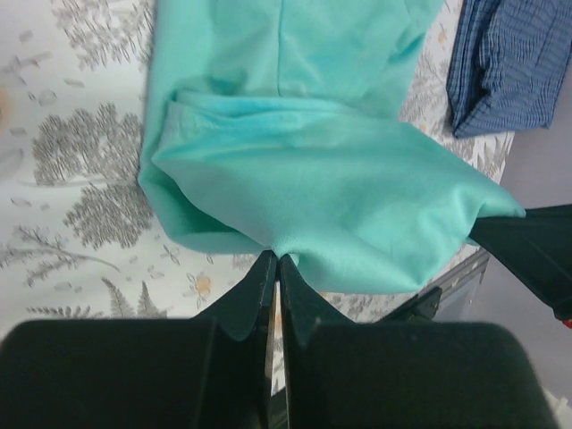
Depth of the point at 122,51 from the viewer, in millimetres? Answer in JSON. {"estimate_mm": 189}
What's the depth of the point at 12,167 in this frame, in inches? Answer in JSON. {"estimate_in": 7.0}
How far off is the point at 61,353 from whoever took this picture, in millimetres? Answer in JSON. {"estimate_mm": 31}
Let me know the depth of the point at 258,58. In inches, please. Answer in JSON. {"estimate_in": 8.9}
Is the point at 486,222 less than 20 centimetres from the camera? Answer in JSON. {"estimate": false}
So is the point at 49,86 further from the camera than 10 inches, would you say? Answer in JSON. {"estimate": false}
